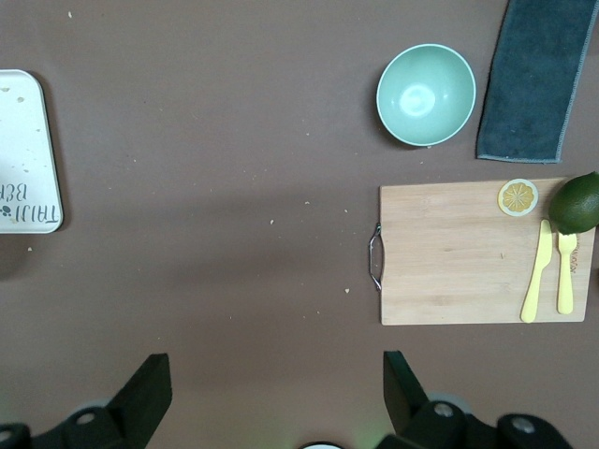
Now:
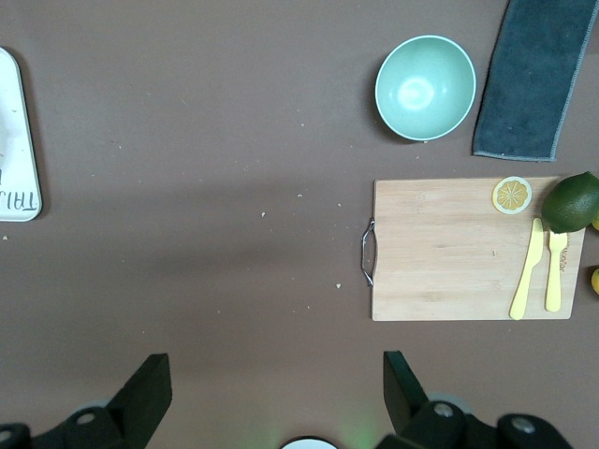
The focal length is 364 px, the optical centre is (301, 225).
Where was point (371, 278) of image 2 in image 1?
[379, 282]
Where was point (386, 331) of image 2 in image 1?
[395, 335]
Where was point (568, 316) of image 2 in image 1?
[582, 319]
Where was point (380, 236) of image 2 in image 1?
[387, 240]
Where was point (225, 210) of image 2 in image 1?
[235, 218]
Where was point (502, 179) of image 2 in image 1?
[507, 181]
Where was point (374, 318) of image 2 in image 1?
[384, 322]
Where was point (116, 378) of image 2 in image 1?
hidden
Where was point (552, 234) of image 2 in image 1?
[561, 235]
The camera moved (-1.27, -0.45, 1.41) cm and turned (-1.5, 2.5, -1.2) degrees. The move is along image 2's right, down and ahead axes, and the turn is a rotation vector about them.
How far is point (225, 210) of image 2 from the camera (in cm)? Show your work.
Same point in image 1: (235, 218)
Lens distortion: small
Without the rotation = (235, 218) rotated by (1.5, -2.5, 1.2) degrees = (219, 207)
Shift in x = 219 − 225 = -6 px, too small to triangulate
Depth by eye ≈ 58.3 cm
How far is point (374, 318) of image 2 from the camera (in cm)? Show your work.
Same point in image 1: (384, 322)
Lens distortion: small
Without the rotation = (384, 322) rotated by (1.5, -2.5, 1.2) degrees = (365, 313)
Shift in x = 365 − 374 = -9 px, too small to triangulate
Depth by eye ≈ 60.7 cm
